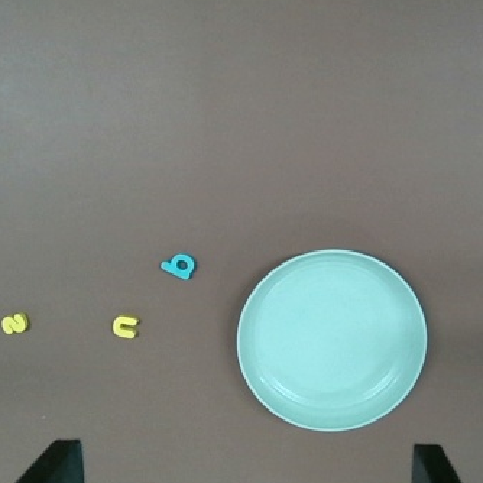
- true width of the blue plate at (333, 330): 20 cm.
